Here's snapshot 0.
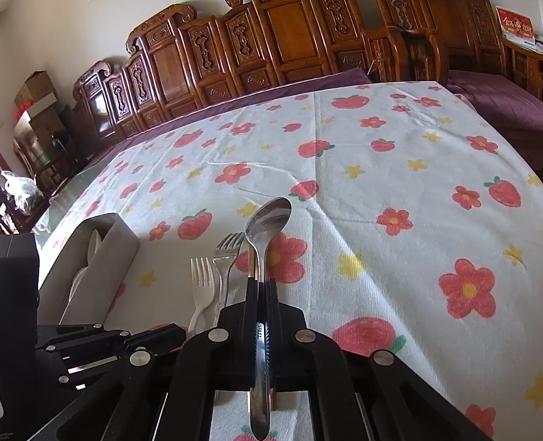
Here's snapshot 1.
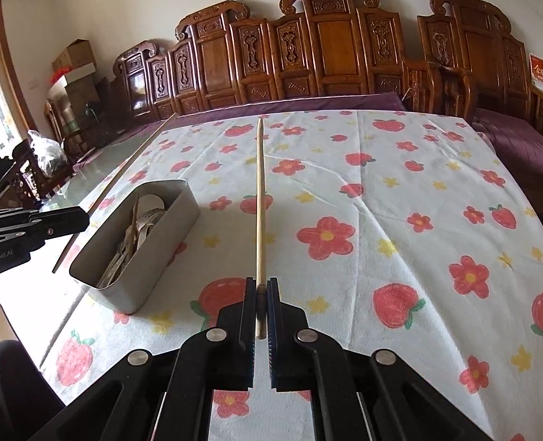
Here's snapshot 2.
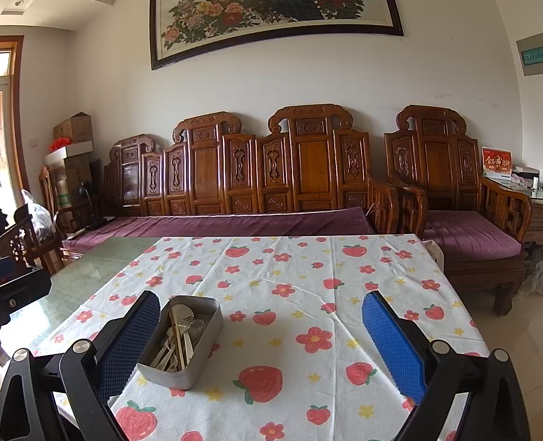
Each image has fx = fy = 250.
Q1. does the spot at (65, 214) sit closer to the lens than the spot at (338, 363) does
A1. no

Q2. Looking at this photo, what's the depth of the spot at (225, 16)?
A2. The spot at (225, 16) has a depth from the camera of 128.8 cm.

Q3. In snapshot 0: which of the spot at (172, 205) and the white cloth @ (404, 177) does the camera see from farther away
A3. Between the spot at (172, 205) and the white cloth @ (404, 177), the one lying at greater depth is the spot at (172, 205).

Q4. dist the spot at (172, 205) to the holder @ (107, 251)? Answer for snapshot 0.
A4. The segment joining the spot at (172, 205) and the holder @ (107, 251) has a length of 12.8 cm.

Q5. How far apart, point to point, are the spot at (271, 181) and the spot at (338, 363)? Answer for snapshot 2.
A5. The estimated distance from the spot at (338, 363) to the spot at (271, 181) is 126.1 cm.

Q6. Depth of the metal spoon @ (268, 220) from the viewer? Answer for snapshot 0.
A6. Relative to the camera, the metal spoon @ (268, 220) sits at a depth of 15.2 cm.

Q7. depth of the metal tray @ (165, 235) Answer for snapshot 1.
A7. The camera is separated from the metal tray @ (165, 235) by 30.0 cm.

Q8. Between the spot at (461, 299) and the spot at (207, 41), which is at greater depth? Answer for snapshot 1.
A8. Comparing how far the spot at (461, 299) and the spot at (207, 41) are from the camera, the farther is the spot at (207, 41).

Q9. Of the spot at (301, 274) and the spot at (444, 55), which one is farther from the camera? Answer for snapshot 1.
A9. Looking at the spot at (444, 55) and the spot at (301, 274), the one further back is the spot at (444, 55).

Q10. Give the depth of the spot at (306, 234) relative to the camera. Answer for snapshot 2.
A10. The distance between the lens and the spot at (306, 234) is 117.0 cm.

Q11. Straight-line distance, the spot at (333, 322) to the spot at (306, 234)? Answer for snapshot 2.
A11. The segment joining the spot at (333, 322) and the spot at (306, 234) has a length of 71.0 cm.

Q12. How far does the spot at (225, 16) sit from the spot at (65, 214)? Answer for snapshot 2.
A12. distance from the spot at (65, 214) to the spot at (225, 16) is roughly 187.3 cm

